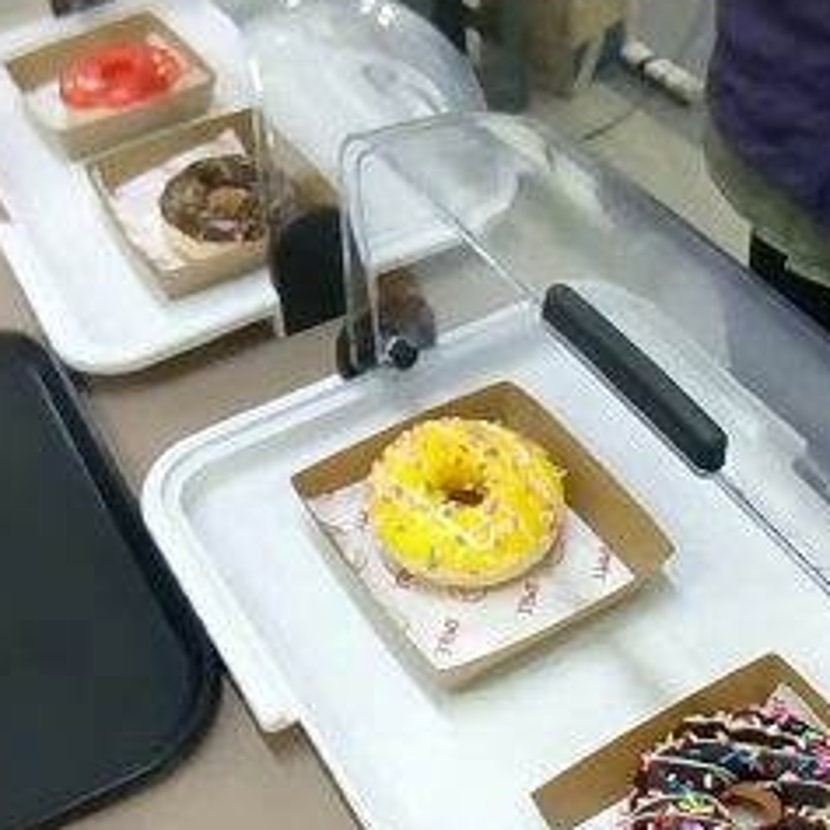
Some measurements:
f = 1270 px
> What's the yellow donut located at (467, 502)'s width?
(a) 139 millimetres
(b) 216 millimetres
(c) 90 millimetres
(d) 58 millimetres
c
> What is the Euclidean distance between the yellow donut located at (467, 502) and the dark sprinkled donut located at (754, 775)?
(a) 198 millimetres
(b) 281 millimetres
a
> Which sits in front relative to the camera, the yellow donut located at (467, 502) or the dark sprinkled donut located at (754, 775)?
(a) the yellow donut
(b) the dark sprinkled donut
b
